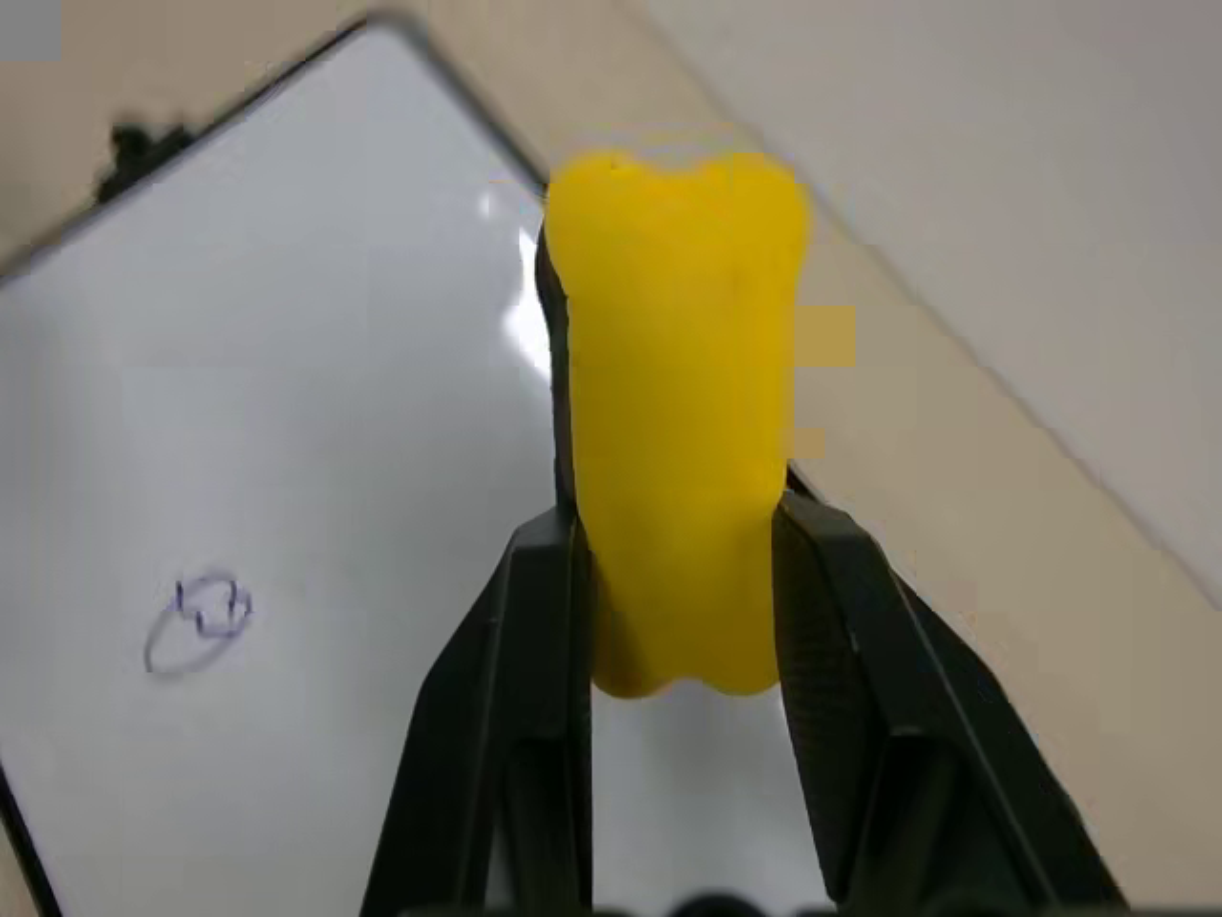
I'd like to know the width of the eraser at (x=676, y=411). Roughly 2.9 centimetres.
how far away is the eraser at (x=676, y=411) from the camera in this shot Roughly 9.0 centimetres from the viewpoint.
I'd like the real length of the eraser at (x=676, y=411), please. Around 6.4 centimetres long.
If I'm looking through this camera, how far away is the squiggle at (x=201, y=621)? 18.5 centimetres, roughly.
